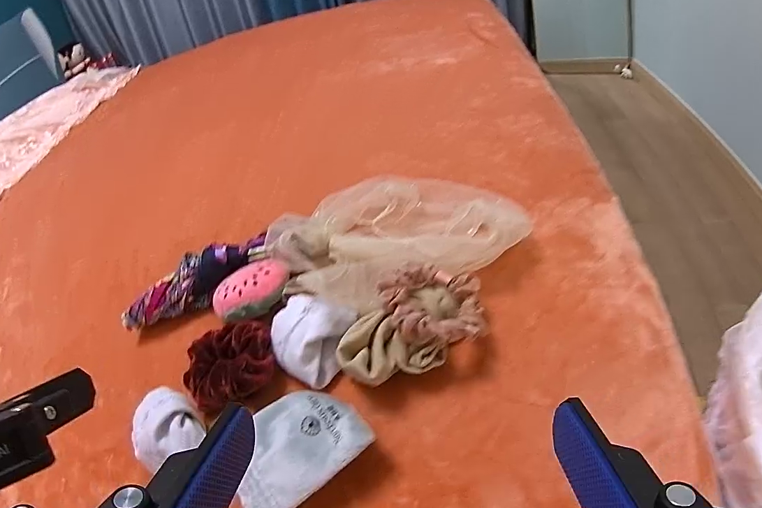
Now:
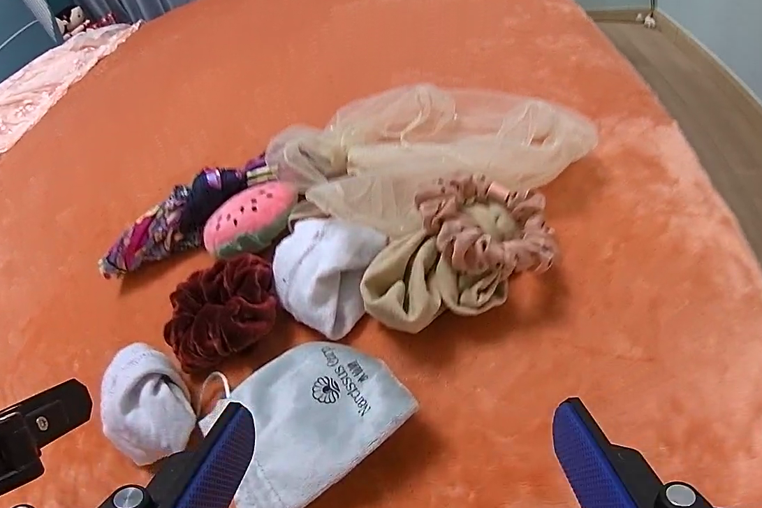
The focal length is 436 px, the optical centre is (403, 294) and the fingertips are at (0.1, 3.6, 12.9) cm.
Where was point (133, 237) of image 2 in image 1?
[153, 298]
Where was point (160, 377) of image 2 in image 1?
[184, 414]
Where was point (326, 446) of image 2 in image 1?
[310, 465]
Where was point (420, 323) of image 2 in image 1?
[379, 379]
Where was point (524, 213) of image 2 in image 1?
[462, 294]
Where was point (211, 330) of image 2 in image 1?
[224, 379]
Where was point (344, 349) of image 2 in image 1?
[325, 396]
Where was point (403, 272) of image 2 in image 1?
[368, 341]
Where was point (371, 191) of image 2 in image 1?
[346, 274]
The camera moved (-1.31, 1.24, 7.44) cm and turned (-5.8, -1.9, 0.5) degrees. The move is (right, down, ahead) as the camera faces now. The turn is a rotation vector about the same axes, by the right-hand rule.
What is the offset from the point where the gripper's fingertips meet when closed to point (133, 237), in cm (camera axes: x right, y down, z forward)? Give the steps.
Match in image 1: (153, 298)
Lens distortion: too large to triangulate
Depth ≈ 27.8 cm
Right of the camera ≈ -20.2 cm
Down from the camera ≈ -4.2 cm
From the fingertips = (right, down, depth) - fingertips = (-20.2, -4.2, 27.8) - (0.1, 3.6, 12.9) = (-20.3, -7.8, 14.9) cm
Would the fingertips close on that exact spot? no
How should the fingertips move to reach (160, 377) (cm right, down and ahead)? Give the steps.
Match in image 1: (184, 414)
Lens distortion: significant, but it mostly cancels in the depth
Corrected for the turn = (184, 414) rotated by (5.8, 1.9, -0.5) degrees = (207, 368)
Shift in x = 207 - 160 = 47 px
Pixels from centre = 207 - 403 = -196 px
Depth = (focal length · move right - pixels from centre · move ahead) / shift = (436 · (-1.31) - (-196) · 7.44) / 47 = (-571.16 - (-1458.24)) / 47 = 887.08 / 47 = 18.9 cm
Right of the camera ≈ -12.1 cm
Down from the camera ≈ 4.1 cm
From the fingertips = (right, down, depth) - fingertips = (-12.1, 4.1, 18.9) - (0.1, 3.6, 12.9) = (-12.2, 0.5, 6.0) cm
Would the fingertips close on that exact spot? no
